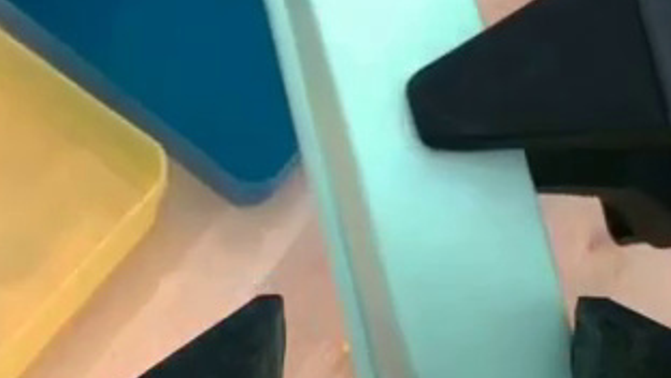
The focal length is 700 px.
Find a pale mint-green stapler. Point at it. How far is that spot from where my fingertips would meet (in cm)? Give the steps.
Where the fingertips would meet: at (422, 318), depth: about 11.0 cm
Pale mint-green stapler: at (454, 310), depth: about 10.7 cm
Ahead = object depth - fingertip depth = 10.7 - 11.0 = -0.3 cm
Right of the fingertips: about 0.5 cm
Down from the fingertips: about -0.2 cm
Straight-line distance = sqrt(ahead^2 + right^2 + down^2) = sqrt((-0.3)^2 + 0.5^2 + (-0.2)^2) = 0.6 cm
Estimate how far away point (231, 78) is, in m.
0.464
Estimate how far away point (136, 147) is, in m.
0.389
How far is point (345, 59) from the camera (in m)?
0.110
